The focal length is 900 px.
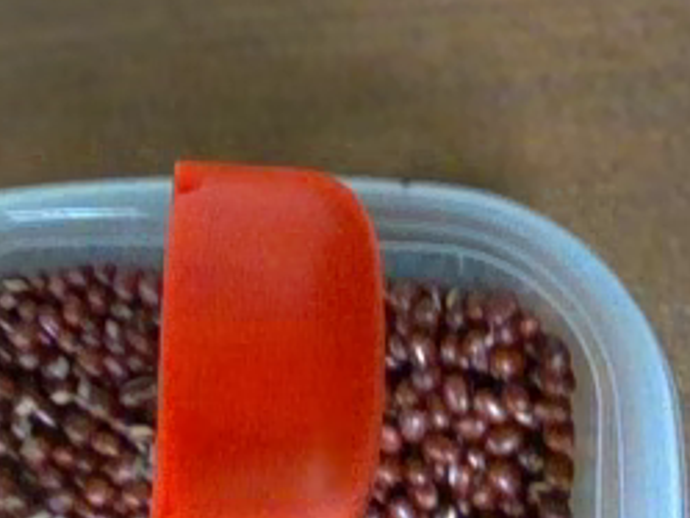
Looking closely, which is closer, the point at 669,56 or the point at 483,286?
the point at 483,286

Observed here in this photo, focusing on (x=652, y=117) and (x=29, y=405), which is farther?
(x=652, y=117)

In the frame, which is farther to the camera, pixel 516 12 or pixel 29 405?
pixel 516 12

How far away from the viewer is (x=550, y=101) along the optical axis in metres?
0.25

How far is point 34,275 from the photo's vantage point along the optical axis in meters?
0.20

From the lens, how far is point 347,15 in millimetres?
261

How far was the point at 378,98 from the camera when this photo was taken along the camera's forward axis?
0.25 meters

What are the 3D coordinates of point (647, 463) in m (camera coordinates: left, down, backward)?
(-0.047, 0.033, -0.153)

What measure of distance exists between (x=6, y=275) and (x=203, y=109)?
0.09 m

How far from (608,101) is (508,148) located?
0.086ft

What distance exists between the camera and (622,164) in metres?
0.24

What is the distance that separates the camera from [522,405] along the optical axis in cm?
18.3

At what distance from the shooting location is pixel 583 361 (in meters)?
0.17

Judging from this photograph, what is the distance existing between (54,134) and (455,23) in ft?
0.40

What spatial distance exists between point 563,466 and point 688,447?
0.06 metres

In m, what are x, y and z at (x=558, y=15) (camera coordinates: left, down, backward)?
(-0.054, -0.063, -0.251)

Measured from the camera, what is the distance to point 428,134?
0.25 m
